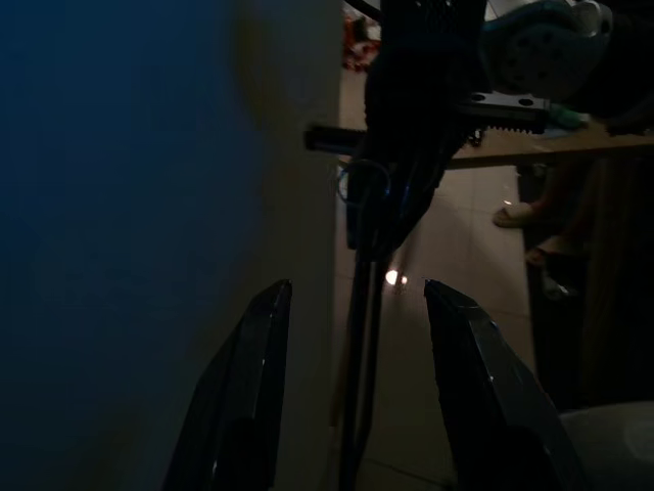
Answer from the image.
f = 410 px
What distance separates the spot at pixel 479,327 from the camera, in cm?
I'd estimate 8.5 centimetres.

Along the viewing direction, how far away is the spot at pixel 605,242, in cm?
Looks like 82.4 centimetres.

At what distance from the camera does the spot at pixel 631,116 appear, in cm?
26.7 centimetres or so.

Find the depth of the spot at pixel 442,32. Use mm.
173 millimetres.

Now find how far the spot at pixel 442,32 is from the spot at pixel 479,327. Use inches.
Close to 5.6 inches.

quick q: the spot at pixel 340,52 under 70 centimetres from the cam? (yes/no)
yes

